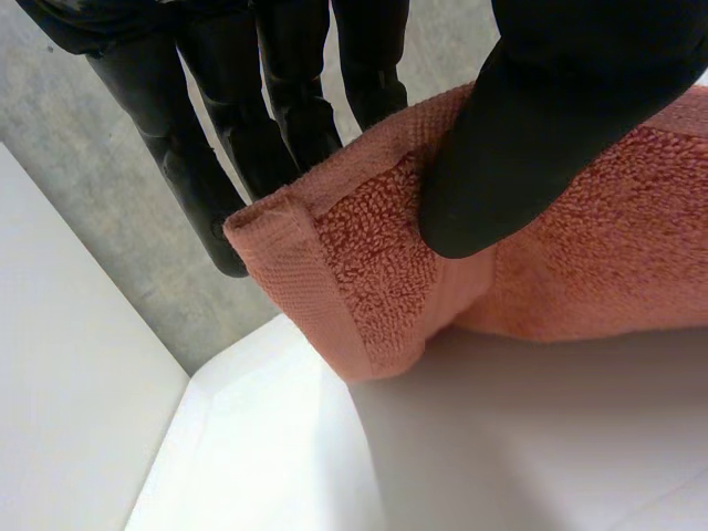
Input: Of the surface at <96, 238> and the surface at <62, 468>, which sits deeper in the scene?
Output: The surface at <96, 238>.
